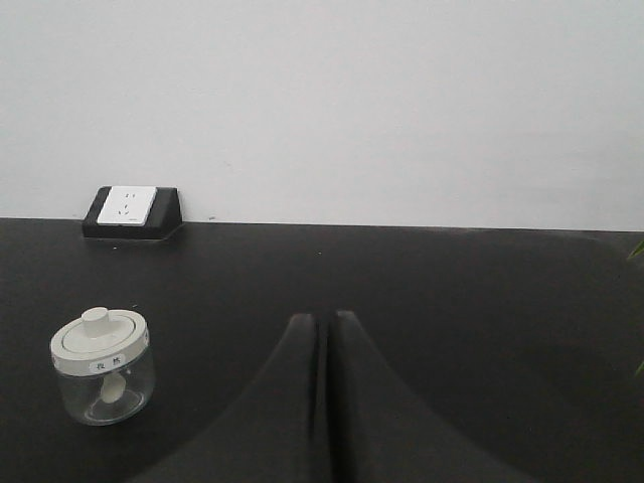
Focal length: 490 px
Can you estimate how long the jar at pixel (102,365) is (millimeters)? 107
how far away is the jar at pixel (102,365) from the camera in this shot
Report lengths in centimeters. 41.9
